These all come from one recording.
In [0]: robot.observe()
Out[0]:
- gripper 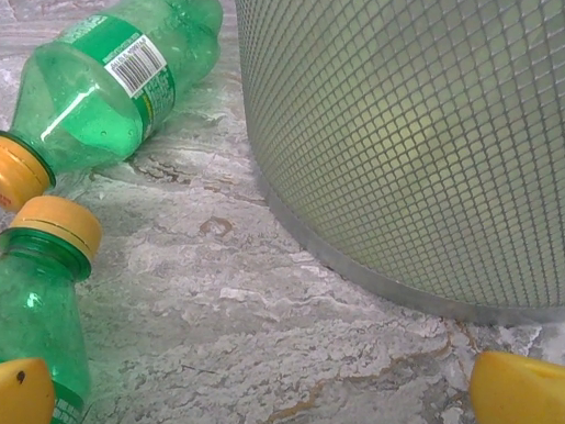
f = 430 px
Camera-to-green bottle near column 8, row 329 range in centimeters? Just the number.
10.2
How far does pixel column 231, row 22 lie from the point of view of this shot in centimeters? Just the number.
32.7
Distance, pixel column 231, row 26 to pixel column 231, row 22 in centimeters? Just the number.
0.6
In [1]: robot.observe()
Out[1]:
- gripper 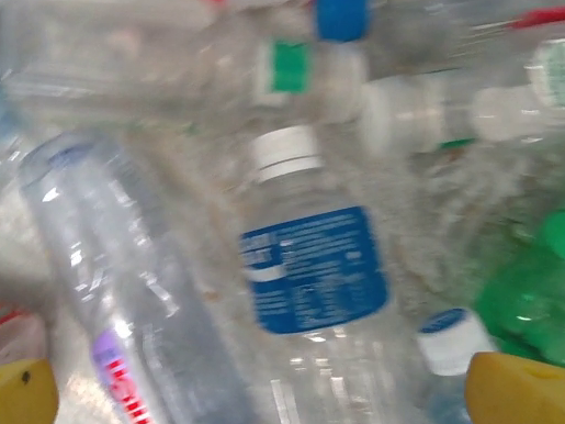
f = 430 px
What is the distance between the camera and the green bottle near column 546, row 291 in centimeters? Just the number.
21.5
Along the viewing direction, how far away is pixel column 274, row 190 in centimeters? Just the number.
20.2
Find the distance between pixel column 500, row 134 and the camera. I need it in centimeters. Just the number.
21.4
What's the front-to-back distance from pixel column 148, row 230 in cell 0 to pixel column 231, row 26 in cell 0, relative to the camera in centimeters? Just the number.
12.8
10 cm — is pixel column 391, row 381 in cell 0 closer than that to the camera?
no
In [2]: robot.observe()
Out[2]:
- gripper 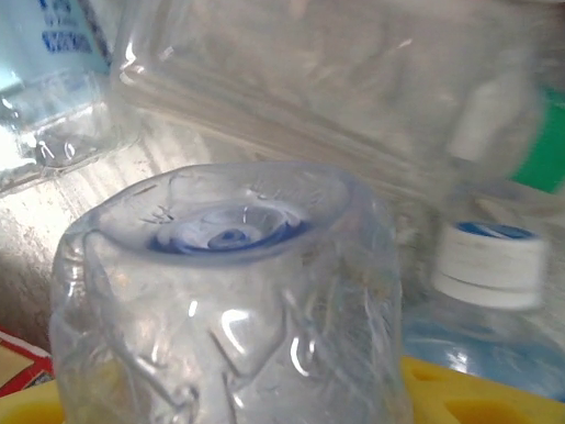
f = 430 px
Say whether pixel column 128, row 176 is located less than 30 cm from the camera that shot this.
yes
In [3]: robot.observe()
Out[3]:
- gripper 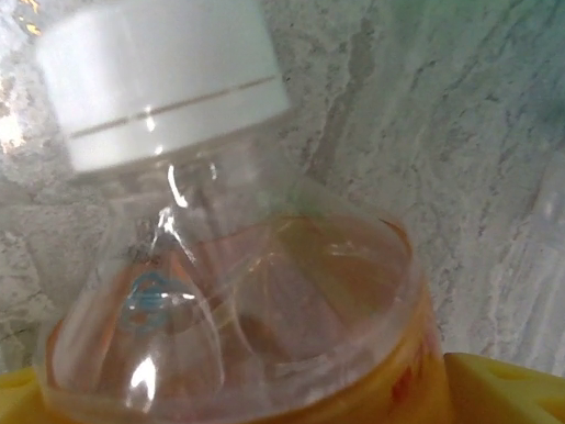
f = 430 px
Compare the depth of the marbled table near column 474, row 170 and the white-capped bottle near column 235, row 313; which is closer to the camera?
white-capped bottle
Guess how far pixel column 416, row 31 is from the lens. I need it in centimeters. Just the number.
8.5
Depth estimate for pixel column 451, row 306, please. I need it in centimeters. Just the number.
11.5
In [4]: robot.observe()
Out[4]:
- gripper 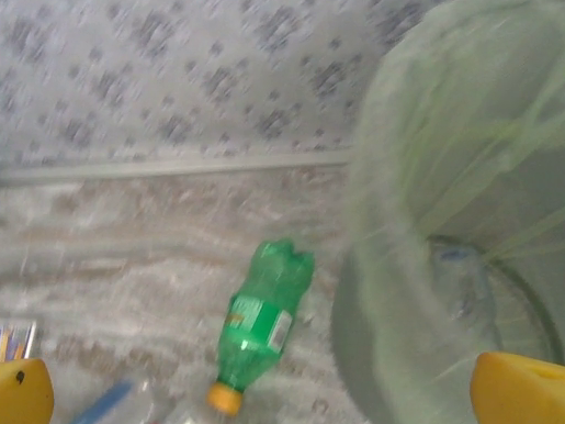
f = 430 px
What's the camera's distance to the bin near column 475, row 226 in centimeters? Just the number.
41.9
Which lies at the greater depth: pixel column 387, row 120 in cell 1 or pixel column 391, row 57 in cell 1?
pixel column 391, row 57 in cell 1
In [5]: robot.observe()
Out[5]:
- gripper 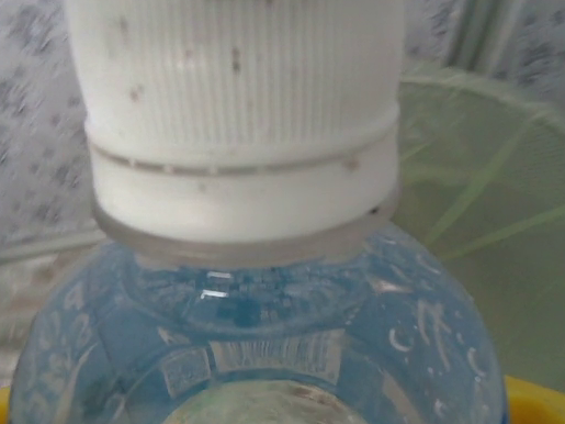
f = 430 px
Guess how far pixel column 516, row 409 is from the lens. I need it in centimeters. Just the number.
7.3
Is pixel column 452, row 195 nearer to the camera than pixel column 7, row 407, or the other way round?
pixel column 7, row 407
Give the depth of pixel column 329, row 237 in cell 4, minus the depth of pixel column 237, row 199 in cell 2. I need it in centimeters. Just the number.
39.5
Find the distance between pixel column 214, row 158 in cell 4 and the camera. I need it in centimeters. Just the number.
52.3
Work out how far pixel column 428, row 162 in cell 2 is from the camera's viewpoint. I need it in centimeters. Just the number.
17.0
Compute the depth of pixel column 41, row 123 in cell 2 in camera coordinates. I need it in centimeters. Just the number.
10.2
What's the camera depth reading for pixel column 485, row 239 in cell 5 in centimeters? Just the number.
38.8
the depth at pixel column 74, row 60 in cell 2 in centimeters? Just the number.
10.5
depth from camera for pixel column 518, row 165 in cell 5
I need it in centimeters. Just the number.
32.5
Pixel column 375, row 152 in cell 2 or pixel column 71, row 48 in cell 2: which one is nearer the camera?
pixel column 71, row 48 in cell 2
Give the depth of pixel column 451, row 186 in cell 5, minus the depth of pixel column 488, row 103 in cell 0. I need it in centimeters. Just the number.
28.5
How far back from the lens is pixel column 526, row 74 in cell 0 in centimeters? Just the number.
9.1
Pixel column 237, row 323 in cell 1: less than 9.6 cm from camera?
no
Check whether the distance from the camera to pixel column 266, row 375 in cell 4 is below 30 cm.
no
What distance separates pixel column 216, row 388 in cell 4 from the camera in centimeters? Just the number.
35.4
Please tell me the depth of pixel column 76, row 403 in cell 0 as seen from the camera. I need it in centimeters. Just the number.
11.3
